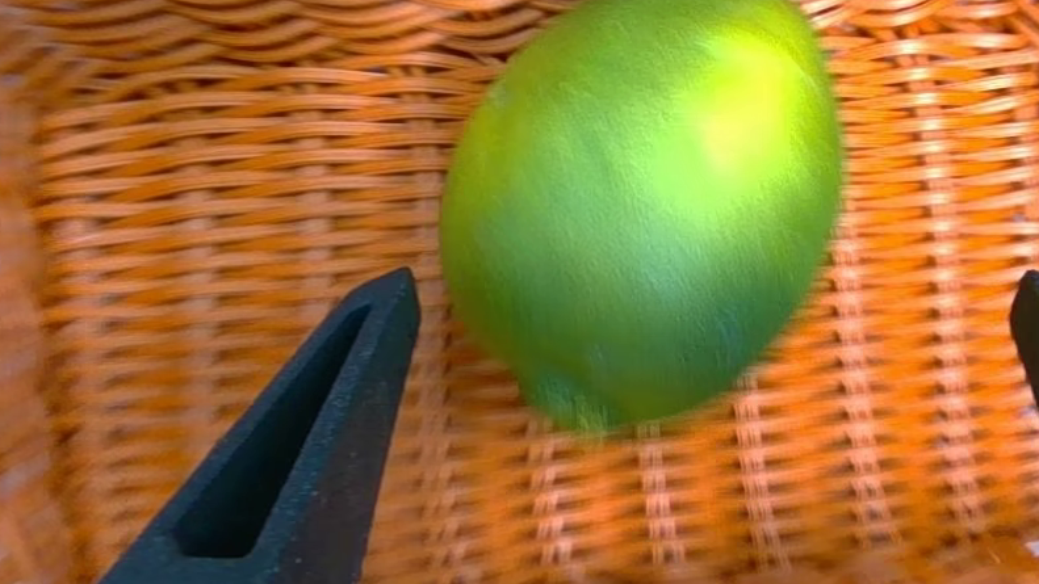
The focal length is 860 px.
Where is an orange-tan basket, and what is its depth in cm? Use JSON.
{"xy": [185, 187], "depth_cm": 18.4}
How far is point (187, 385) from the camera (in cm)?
18.3
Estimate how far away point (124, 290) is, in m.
0.182
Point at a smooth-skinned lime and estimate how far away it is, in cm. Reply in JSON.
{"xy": [644, 193], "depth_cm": 14.1}
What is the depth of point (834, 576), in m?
0.193
